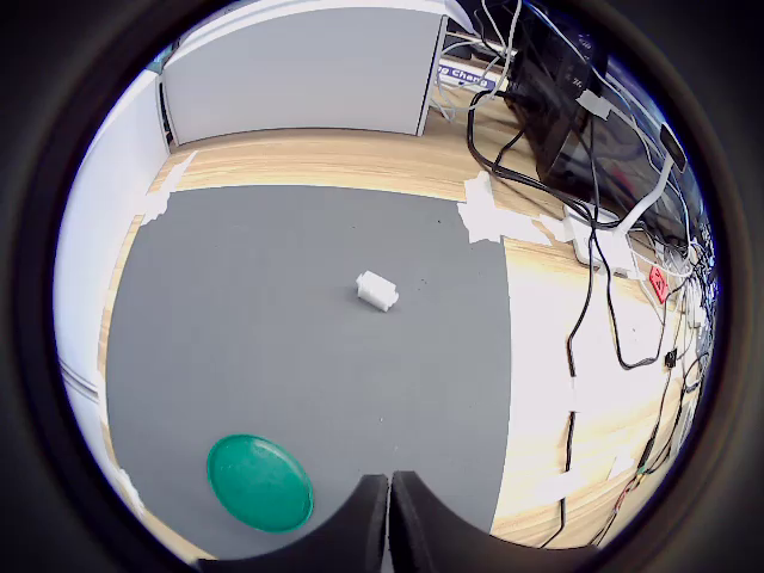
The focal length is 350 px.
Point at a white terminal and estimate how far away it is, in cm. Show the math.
Pixel: (376, 291)
Opposite edges: (356, 279), (395, 302)
Size in pixels = √((395 − 356)² + (302 − 279)²) = 45 px
Actual size ≈ 3.2 cm
Distance = focal length × actual size / size in pixels = 350 × 3.2 / 45 = 24.9 cm
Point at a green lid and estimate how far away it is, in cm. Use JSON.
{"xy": [258, 480], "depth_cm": 18.4}
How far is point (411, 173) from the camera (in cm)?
31.0
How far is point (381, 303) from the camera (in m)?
0.243
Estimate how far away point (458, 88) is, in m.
0.411
